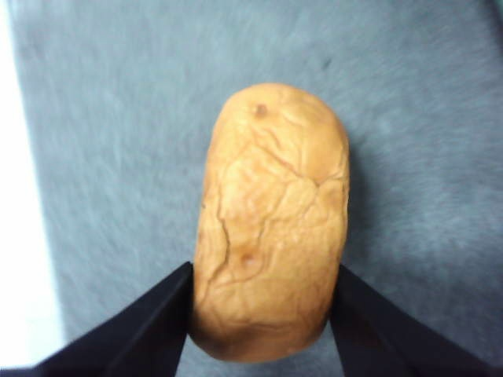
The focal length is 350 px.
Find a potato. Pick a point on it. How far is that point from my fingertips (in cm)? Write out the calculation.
Where the fingertips would meet: at (260, 272), depth ≈ 12.3 cm
Potato: at (271, 235), depth ≈ 9.5 cm
Forward = object depth - fingertip depth = 9.5 - 12.3 = -2.8 cm
Right of the fingertips ≈ 0.3 cm
Down from the fingertips ≈ -1.7 cm
Straight-line distance = √(forward² + right² + down²) = √((-2.8)² + 0.3² + (-1.7)²) = 3.3 cm
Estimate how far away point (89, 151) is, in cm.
16.1
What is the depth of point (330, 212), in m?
0.10
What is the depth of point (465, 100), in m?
0.15
